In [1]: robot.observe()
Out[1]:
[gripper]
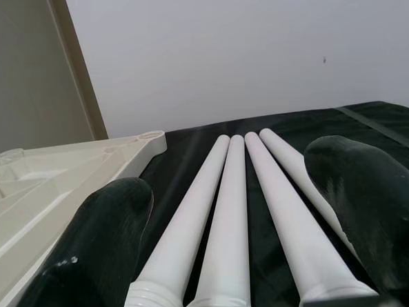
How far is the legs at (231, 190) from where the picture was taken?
300 millimeters
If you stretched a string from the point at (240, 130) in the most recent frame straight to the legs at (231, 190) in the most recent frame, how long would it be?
312 millimeters
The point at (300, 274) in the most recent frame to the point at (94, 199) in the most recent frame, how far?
152 millimeters
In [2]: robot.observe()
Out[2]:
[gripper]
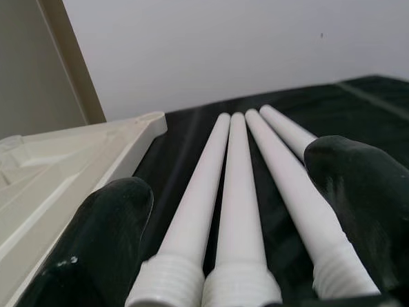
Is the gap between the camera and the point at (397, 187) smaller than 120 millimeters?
yes
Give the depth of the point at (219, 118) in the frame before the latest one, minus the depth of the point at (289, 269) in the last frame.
484 millimeters
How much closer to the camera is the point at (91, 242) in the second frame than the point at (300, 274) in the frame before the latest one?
116 millimeters
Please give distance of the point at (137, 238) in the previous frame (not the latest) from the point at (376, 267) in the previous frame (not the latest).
65 millimeters
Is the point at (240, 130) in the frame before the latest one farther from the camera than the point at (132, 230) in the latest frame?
yes
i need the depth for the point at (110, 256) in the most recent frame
66 millimeters
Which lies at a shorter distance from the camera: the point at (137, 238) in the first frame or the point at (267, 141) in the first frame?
the point at (137, 238) in the first frame
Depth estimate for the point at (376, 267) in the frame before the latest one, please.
69 millimeters
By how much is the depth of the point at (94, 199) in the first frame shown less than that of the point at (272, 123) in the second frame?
357 millimeters
